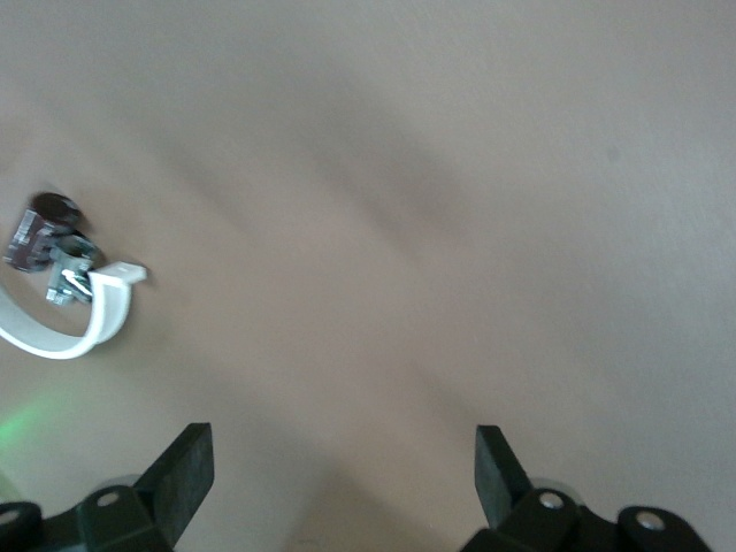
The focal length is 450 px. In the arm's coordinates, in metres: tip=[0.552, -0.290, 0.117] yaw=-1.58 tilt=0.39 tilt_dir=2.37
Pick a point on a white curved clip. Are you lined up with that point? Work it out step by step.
White curved clip: at (110, 282)
Where the gripper would land: (409, 311)
Gap right in the picture ~ -0.208 m
Gap up in the picture ~ 0.008 m
Picture right, in the arm's axes = (cos(yaw), sin(yaw)) = (cos(-1.58), sin(-1.58)) = (-0.009, -1.000)
Picture up, in the arm's axes = (-sin(yaw), cos(yaw)) = (1.000, -0.009)
Move = gap right * picture right + gap up * picture up = -0.208 * (-0.009, -1.000) + 0.008 * (1.000, -0.009) = (0.010, 0.208) m
New position = tip + move = (0.552, -0.290) + (0.010, 0.208) = (0.562, -0.082) m
Distance to move = sqrt(0.010**2 + 0.208**2) = 0.208 m
Lined up (within 0.02 m)? 0.208 >= 0.02, so no
